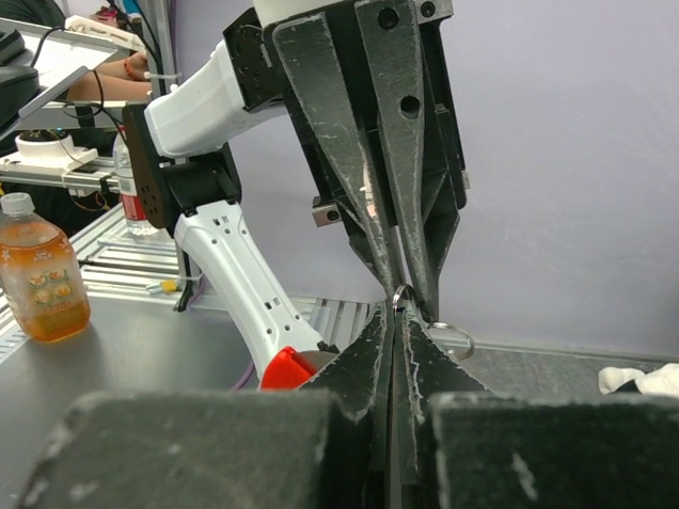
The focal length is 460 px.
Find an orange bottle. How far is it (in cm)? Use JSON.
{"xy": [33, 253], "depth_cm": 57.7}
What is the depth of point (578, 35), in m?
0.593
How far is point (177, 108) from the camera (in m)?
0.409
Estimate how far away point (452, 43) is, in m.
0.603
